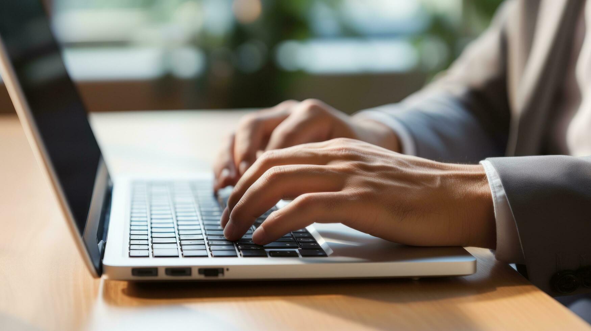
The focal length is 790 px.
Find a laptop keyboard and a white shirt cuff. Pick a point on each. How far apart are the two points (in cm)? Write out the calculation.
Laptop keyboard: at (198, 226), depth ≈ 52.2 cm
White shirt cuff: at (503, 221), depth ≈ 48.8 cm
Gap in the image plane ≈ 19.4 cm
Depth gap = 52.2 - 48.8 = 3.4 cm
Total distance = √(gap in the image plane² + depth gap²) = √(19.4² + 3.4²) = 19.7 cm
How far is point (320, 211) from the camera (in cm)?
47.4
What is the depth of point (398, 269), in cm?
45.5
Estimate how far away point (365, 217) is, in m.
0.479
